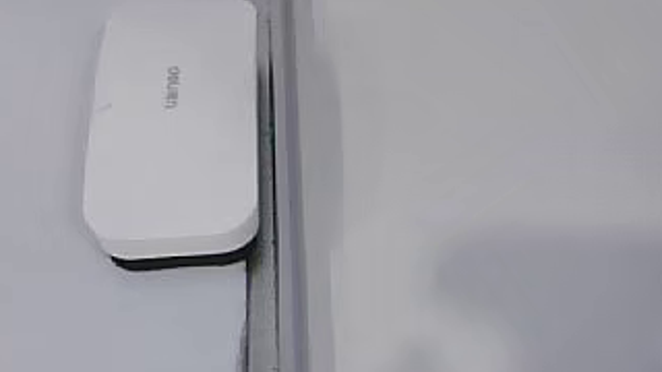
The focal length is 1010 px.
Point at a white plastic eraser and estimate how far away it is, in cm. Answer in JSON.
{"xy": [172, 131], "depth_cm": 36.9}
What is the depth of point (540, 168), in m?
0.418
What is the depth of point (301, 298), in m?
0.374
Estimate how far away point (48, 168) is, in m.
0.407
